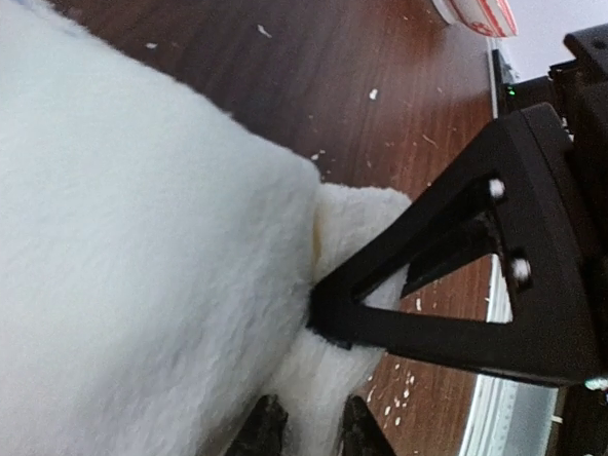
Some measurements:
<question>How far is pixel [546, 77] from me, looking through this camera? A rough figure will do.</question>
<answer>0.31 metres</answer>
<question>Tell me the distance between the camera and pixel [131, 379]. A rough figure will do.</question>
<answer>0.06 metres</answer>
<question>Along the viewing direction, how far away is the cream-white towel at [122, 243]? A rough figure will do.</question>
<answer>0.06 metres</answer>
<question>depth from camera for pixel [144, 326]
A rough figure will do.</question>
<answer>0.06 metres</answer>
<question>What's the range from the camera to pixel [291, 97]? A rough figure will do.</question>
<answer>0.13 metres</answer>
